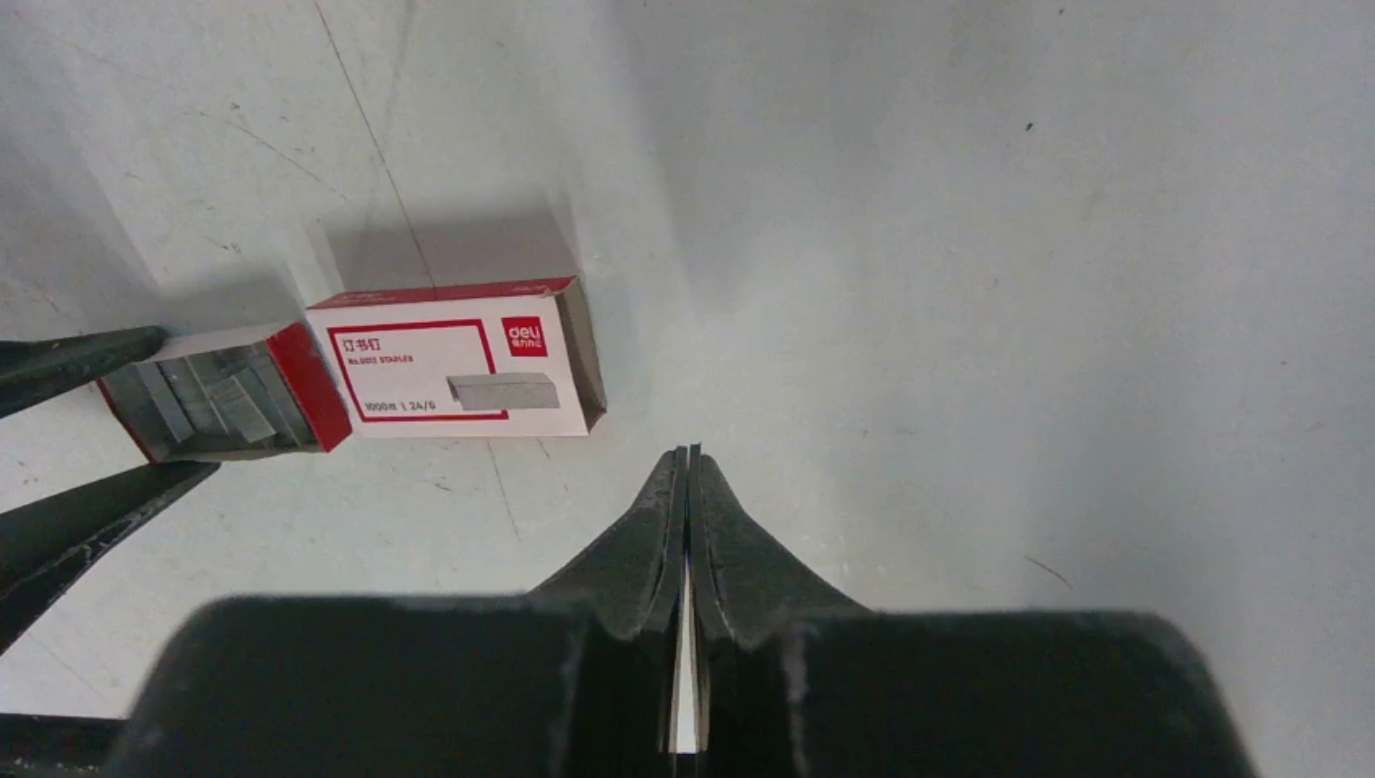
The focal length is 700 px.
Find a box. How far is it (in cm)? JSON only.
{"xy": [466, 360], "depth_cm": 16.7}
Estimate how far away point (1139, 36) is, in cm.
12.4
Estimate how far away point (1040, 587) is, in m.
0.181
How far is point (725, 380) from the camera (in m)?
0.173
